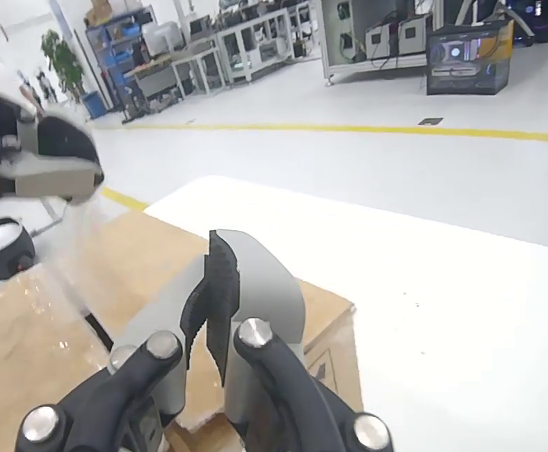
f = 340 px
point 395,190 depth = 181 cm.
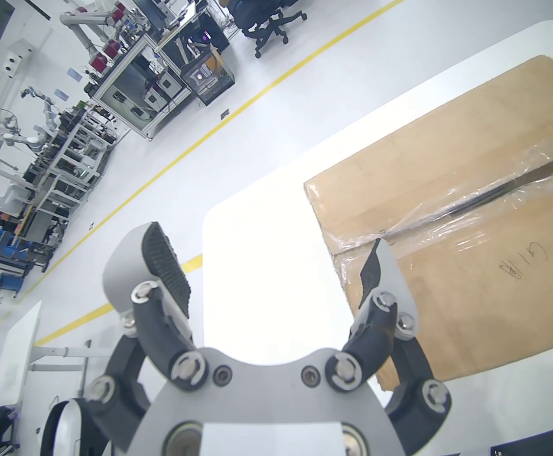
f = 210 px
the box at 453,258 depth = 18 cm.
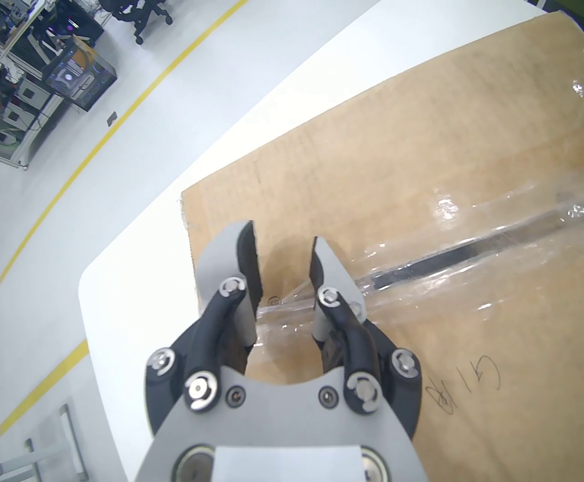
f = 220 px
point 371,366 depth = 6 cm.
